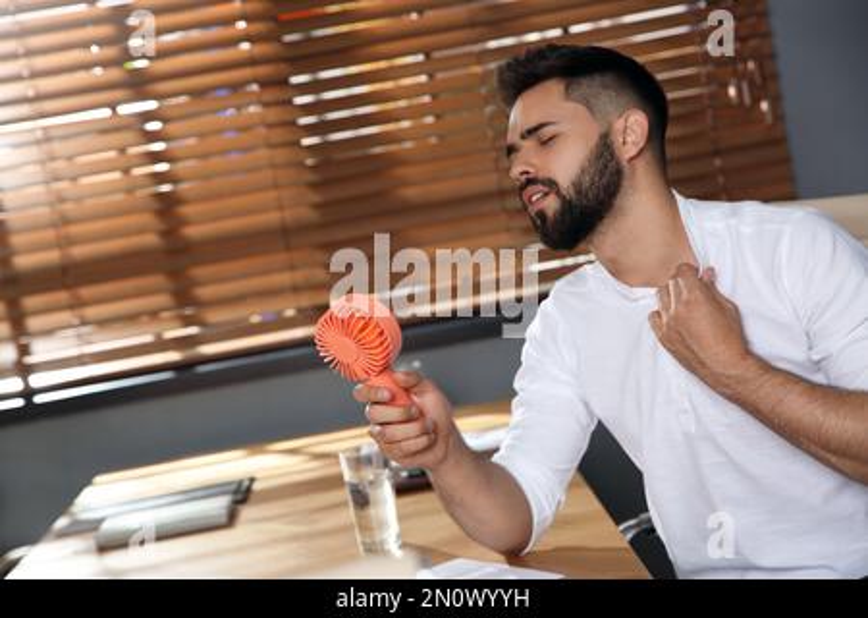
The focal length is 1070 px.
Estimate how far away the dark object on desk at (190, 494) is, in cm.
195.3
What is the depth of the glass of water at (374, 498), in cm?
151.5
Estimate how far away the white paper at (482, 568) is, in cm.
130.5
